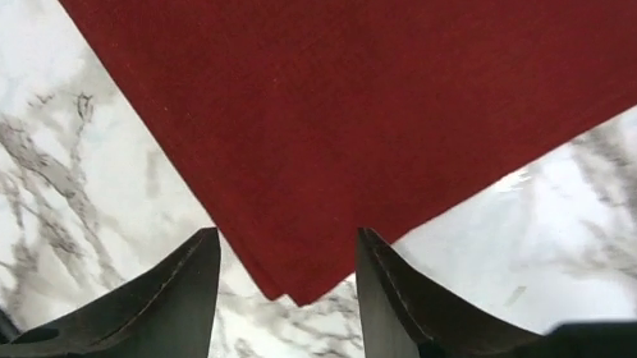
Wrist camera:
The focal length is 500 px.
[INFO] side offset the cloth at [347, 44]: Right: 24 mm.
